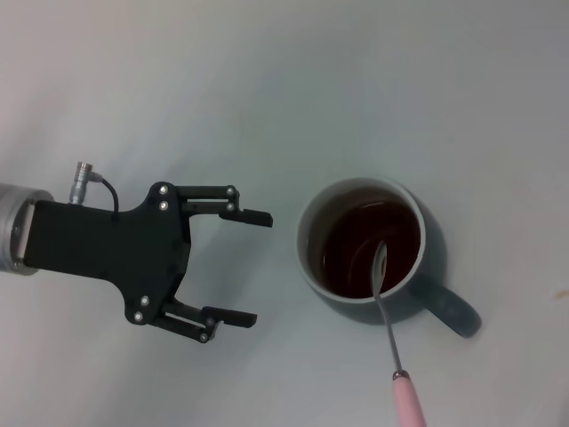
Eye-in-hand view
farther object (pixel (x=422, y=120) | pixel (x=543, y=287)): pixel (x=422, y=120)
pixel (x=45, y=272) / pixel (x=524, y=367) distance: 15.8 inches
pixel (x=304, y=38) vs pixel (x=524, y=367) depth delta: 4.8 inches
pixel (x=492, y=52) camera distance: 15.8 inches
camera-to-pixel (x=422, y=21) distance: 16.9 inches
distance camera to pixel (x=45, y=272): 19.4 inches
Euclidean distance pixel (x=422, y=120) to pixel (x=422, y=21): 3.3 inches
